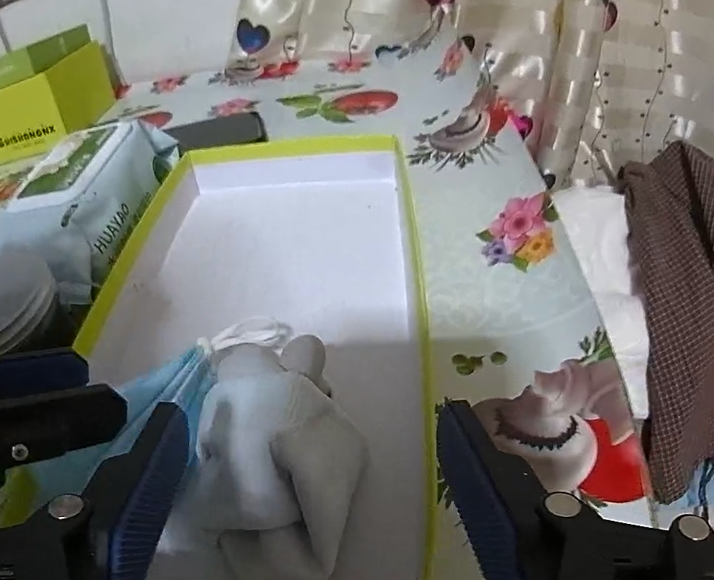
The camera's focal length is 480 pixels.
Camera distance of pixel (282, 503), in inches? 5.1 in.
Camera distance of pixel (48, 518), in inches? 2.5 in.
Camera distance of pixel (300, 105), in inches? 18.2 in.
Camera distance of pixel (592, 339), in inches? 7.7 in.
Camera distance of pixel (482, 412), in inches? 7.7 in.
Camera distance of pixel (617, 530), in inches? 2.8 in.
